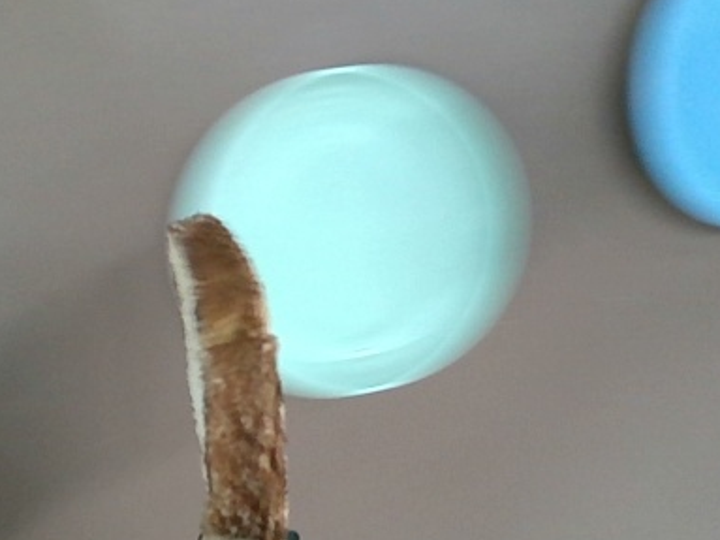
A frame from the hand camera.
How far is pixel <271, 236> from where the picture was taken (centimetres)?

44.7

What's the depth of pixel <681, 456> in this frame (centimetres)?

56.9

Tell me the distance between the camera and pixel <717, 98>. [centimetres]

49.8

